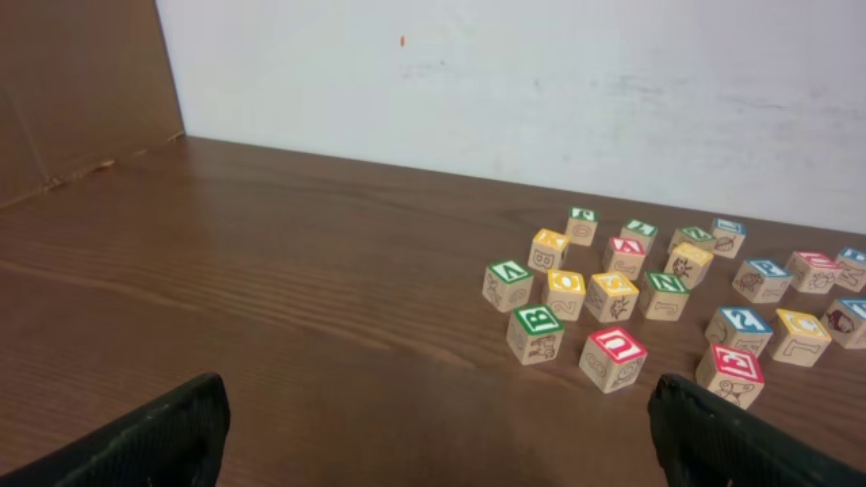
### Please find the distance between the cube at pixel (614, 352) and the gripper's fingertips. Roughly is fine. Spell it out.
two hundred forty-two millimetres

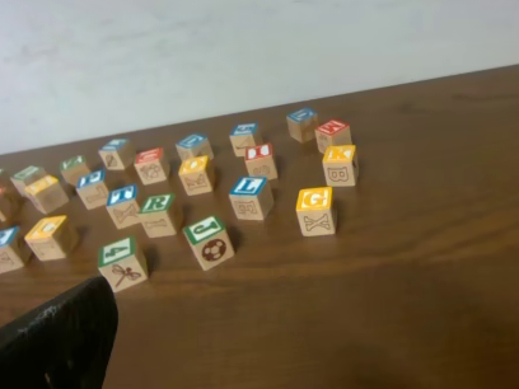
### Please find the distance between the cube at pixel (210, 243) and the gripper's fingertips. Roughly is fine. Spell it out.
two hundred sixty-six millimetres

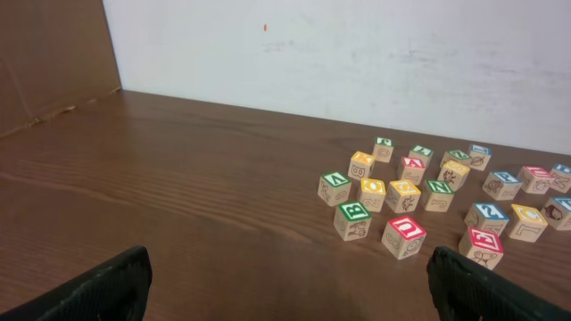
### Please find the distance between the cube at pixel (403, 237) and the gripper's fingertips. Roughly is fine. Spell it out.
two hundred thirty-seven millimetres

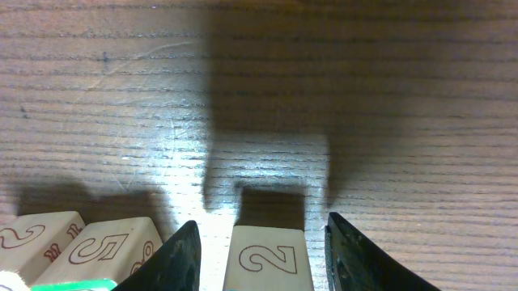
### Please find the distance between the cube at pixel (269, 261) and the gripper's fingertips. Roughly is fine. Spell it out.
nine millimetres

